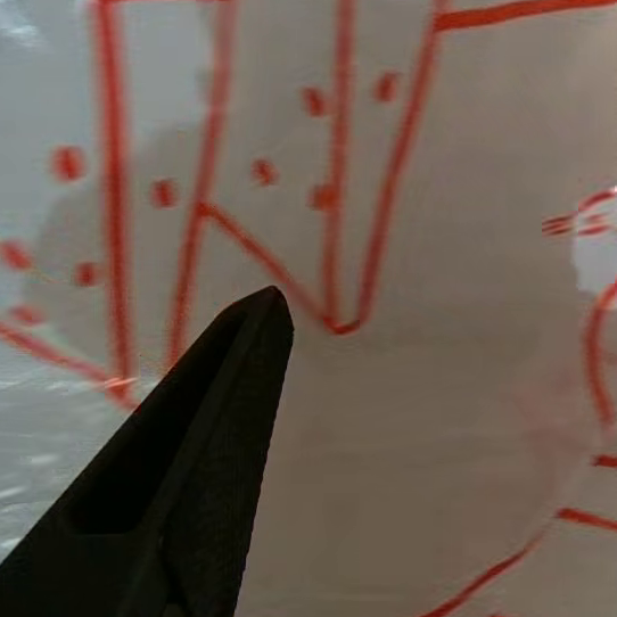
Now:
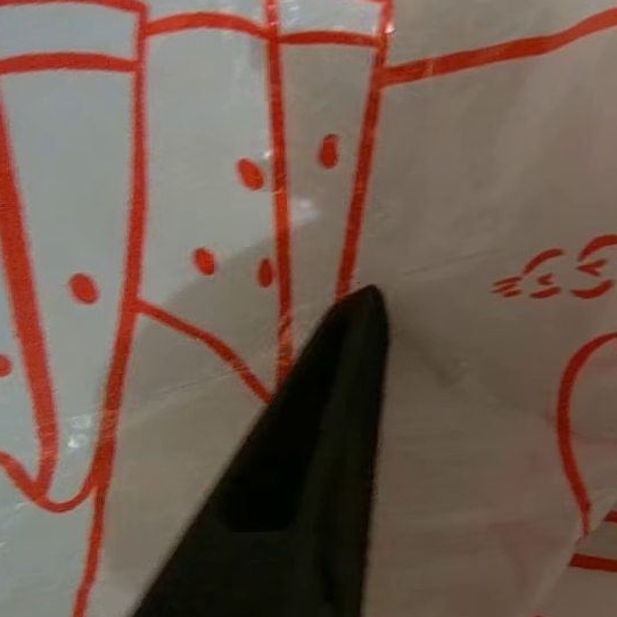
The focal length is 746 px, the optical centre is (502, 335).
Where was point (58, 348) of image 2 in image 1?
[140, 269]
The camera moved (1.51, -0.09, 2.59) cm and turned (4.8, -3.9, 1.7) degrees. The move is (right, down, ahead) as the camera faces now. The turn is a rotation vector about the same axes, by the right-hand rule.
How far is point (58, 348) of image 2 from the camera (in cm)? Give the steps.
In image 1: (140, 269)
Lens distortion: small
With the camera's turn undone = (140, 269) rotated by (-4.8, 3.9, -1.7) degrees = (201, 342)
Parallax in x = 201 − 58 = 143 px
Pixels from centre = 201 − 502 = -301 px
Depth = (focal length × move right − pixels from centre × move ahead) / parallax = (746 × 1.51 − (-301) × 2.59) / 143 = (1126.46 − (-779.59)) / 143 = 1906.05 / 143 = 13.3 cm
